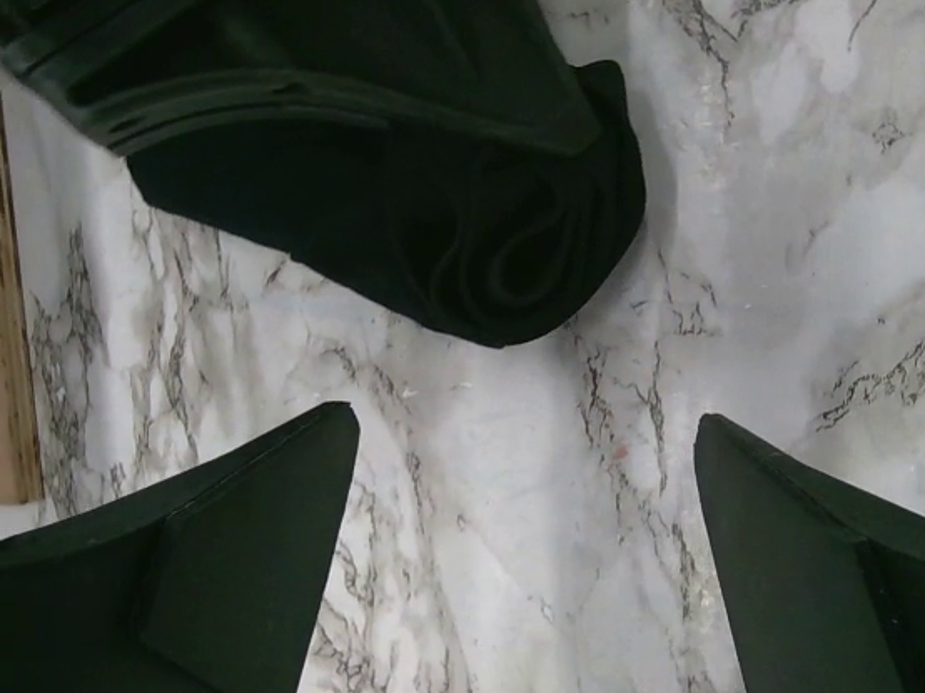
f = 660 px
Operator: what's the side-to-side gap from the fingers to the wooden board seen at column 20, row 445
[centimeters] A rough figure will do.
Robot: left by 27 cm
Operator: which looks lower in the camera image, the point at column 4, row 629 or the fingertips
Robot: the point at column 4, row 629
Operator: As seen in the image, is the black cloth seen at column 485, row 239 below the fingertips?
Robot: no
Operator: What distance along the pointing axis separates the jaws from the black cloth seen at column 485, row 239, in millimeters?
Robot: 50 mm
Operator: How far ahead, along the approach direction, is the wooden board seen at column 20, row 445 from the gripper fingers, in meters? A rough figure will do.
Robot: 0.10 m
